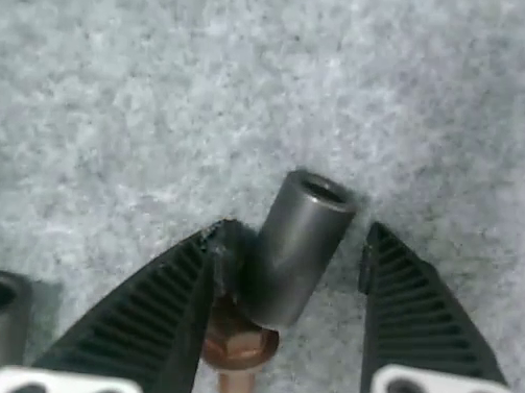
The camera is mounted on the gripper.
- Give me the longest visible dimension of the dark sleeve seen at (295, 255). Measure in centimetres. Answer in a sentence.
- Measured end to end, the dark sleeve seen at (295, 255) is approximately 3.8 cm.
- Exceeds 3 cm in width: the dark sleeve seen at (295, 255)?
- no
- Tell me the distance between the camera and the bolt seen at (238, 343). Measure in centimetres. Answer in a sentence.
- The distance between the camera and the bolt seen at (238, 343) comes out to 11.1 cm.
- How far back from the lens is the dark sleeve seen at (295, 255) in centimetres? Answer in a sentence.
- From the lens, the dark sleeve seen at (295, 255) is about 10.5 cm away.
